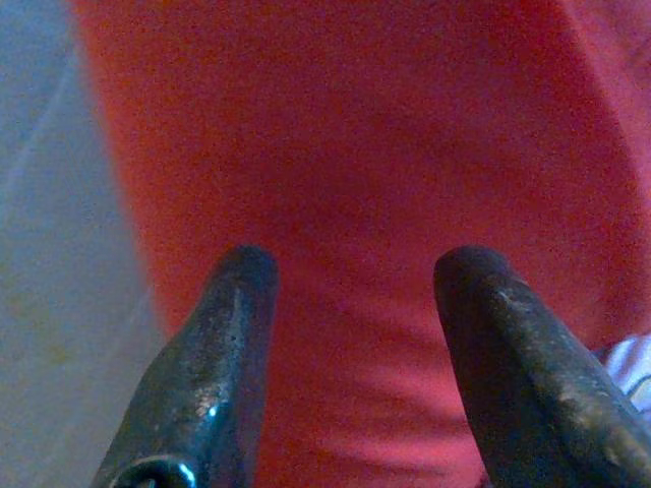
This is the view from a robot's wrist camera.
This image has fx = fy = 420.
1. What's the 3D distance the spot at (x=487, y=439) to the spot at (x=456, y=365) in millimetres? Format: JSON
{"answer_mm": 20}
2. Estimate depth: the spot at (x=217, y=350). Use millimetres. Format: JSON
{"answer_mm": 62}
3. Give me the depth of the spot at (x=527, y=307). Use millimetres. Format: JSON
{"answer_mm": 69}
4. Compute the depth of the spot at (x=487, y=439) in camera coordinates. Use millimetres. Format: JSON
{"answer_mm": 72}
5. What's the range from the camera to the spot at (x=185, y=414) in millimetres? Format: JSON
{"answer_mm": 54}
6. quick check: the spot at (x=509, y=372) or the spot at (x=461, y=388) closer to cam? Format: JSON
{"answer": "spot at (x=509, y=372)"}
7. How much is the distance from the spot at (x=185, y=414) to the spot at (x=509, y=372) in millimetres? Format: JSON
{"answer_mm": 48}
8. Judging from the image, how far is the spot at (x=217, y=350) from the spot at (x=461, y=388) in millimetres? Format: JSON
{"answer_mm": 54}
